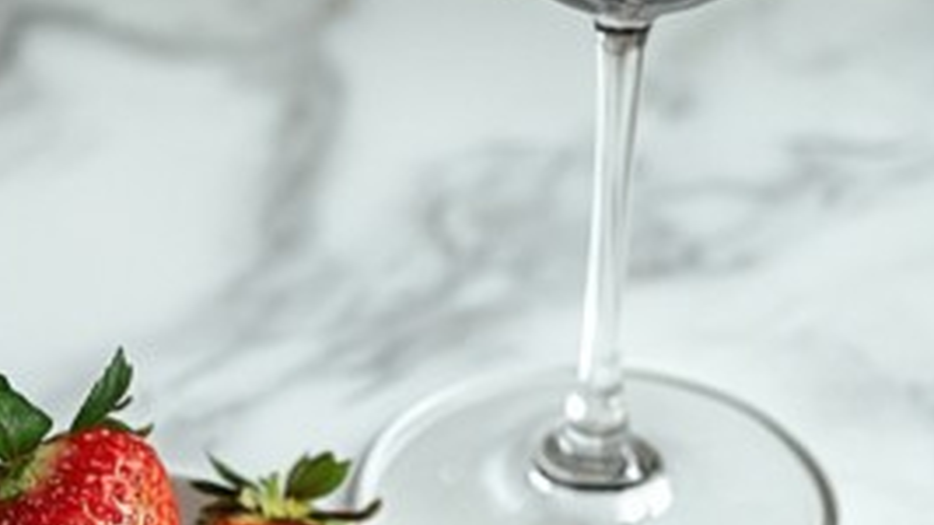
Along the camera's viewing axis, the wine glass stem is nine hundred millimetres out.
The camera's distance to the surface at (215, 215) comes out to nine hundred ninety-three millimetres.
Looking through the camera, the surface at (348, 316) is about nine hundred sixty-two millimetres away.
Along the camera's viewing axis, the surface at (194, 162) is one thousand ten millimetres out.
